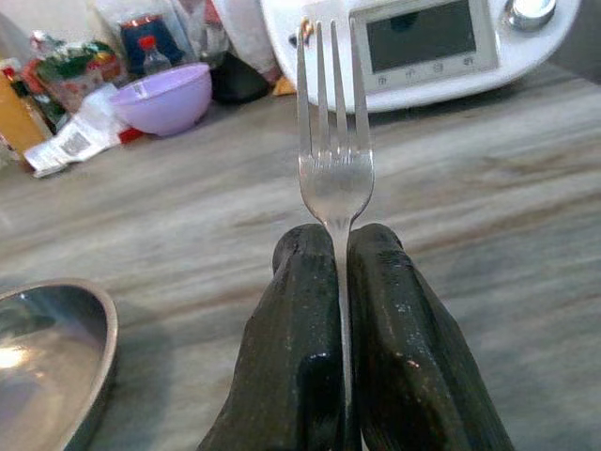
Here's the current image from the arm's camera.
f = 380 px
Camera-wise, point 156,154 or the silver fork at 335,159, which is closer? Tell me briefly. Closer: the silver fork at 335,159
Determine whether point 335,399 is located at a distance greater than 0.03 metres from the camera. Answer yes or no. Yes.
Please tell me the depth of point 197,334 as seen from the camera. Answer in m. Tell me briefly. 0.190 metres or so.
How far from the camera would you say point 170,73 is (m)? Tell me briefly. 0.548 metres, roughly.
How far does point 335,399 sit from the silver fork at 335,159 (m)? Tell me briefly. Approximately 0.076 metres.
Measure point 244,137 to point 197,334, straight line. Answer in m. Tell me briefly. Roughly 0.277 metres in a straight line.
camera to point 244,137 longer than camera to point 115,402? Answer yes or no. Yes.
the depth at point 204,90 (m)? Tell me briefly. 0.483 metres or so.
